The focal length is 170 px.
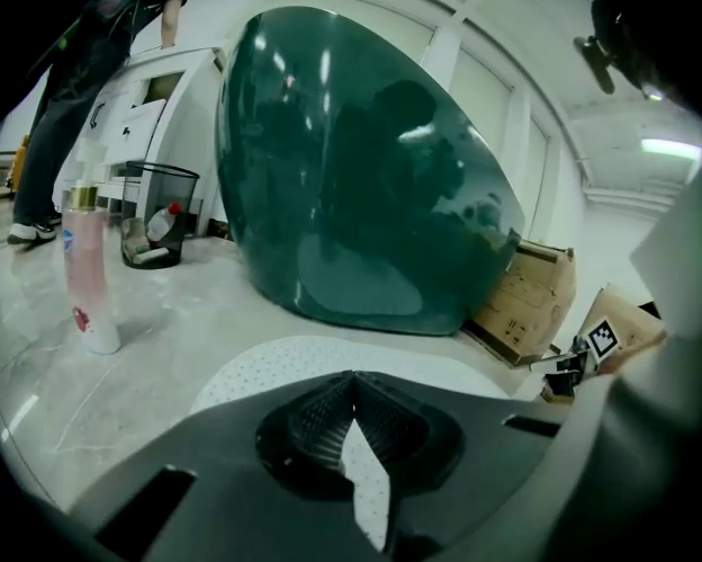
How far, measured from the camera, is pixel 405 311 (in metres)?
0.451

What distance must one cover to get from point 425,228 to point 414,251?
0.059 meters

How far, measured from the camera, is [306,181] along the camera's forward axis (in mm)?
270

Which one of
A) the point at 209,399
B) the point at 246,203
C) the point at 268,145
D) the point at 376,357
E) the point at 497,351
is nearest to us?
the point at 209,399

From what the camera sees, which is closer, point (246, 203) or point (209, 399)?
point (209, 399)

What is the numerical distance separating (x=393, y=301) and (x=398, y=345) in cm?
13.6

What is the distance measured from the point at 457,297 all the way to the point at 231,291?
2.169ft

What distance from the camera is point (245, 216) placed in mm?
318

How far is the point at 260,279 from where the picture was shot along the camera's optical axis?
0.393 meters

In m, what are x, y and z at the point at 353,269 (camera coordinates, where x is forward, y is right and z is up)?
(0.357, 0.006, 0.024)

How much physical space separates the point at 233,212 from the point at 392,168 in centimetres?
34.8

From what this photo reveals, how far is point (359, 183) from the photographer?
28.5 cm

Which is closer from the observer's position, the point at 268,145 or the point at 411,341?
the point at 268,145

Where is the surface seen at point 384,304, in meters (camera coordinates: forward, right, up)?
(0.418, 0.083, -0.059)

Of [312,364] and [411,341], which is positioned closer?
[312,364]

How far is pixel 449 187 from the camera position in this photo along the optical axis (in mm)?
327

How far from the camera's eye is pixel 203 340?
0.218 meters

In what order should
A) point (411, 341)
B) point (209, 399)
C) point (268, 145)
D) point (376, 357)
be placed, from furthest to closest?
point (411, 341), point (376, 357), point (268, 145), point (209, 399)

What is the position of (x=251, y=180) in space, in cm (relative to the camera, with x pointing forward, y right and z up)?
(27.2, -19.0, 19.2)

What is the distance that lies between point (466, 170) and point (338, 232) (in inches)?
13.54

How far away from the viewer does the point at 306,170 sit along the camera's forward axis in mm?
261

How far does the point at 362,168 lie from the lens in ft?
0.900

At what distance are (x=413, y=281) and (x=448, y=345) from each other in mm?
346
